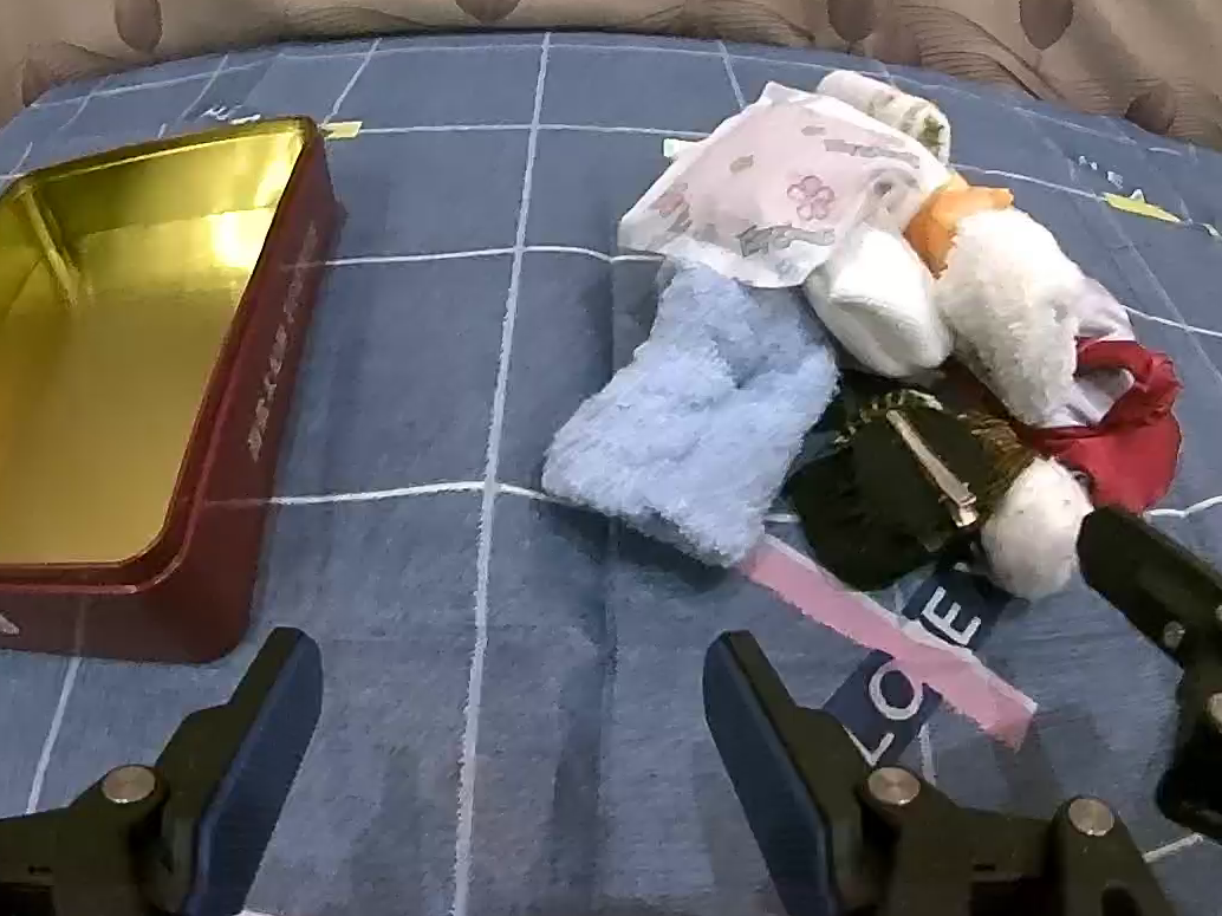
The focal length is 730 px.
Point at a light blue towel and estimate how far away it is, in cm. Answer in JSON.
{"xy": [683, 450], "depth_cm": 18.6}
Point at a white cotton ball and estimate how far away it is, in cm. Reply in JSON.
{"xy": [1031, 536], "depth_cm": 16.0}
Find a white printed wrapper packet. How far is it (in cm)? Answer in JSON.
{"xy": [761, 200], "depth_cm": 19.6}
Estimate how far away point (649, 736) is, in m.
0.17
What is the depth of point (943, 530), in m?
0.17
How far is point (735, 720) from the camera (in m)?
0.10
